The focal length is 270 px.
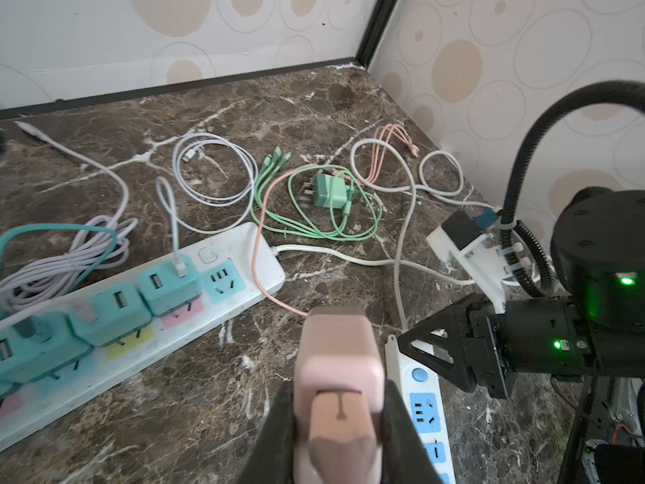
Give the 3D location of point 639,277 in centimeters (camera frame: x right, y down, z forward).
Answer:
(16.0, 1.7, 12.7)

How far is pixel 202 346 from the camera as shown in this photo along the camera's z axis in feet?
0.902

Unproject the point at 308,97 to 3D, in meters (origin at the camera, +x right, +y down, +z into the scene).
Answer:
(-0.024, -0.251, 0.506)

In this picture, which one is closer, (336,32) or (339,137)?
(339,137)

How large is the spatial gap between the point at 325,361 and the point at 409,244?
37.4 centimetres

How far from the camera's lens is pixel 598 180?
1.477 feet

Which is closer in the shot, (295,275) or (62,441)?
(62,441)

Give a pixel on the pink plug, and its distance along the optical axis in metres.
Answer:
(338, 365), 0.070 metres

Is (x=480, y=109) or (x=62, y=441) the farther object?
(x=480, y=109)

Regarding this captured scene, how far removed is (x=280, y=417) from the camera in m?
0.068

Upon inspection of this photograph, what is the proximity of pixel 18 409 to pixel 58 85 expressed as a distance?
361 millimetres

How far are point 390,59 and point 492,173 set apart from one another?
34.7cm

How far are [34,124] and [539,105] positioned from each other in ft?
2.439

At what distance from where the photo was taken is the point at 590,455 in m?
0.331

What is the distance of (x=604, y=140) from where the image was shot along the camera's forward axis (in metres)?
0.425

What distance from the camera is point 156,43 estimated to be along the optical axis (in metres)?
0.398

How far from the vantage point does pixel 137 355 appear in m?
0.232

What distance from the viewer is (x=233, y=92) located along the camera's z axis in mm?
450
